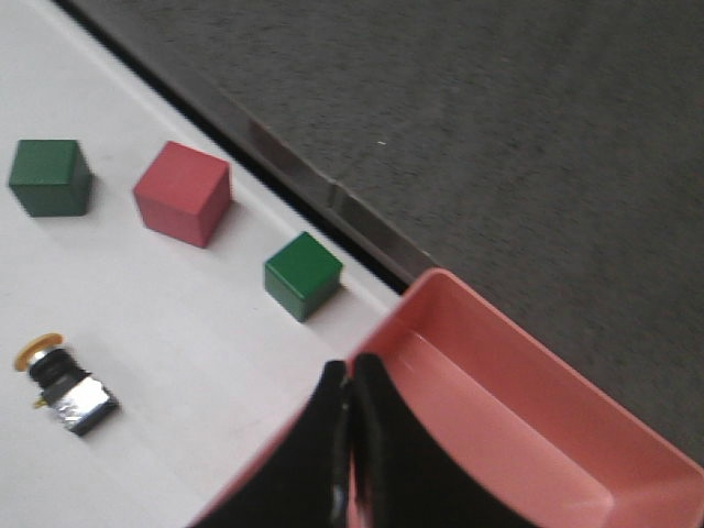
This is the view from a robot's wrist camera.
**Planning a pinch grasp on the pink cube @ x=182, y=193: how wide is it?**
Approximately 7.9 cm.

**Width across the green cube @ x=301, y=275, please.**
Approximately 6.0 cm.

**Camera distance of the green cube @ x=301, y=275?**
Approximately 44.5 cm.

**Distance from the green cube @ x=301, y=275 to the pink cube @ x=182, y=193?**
Approximately 12.3 cm.

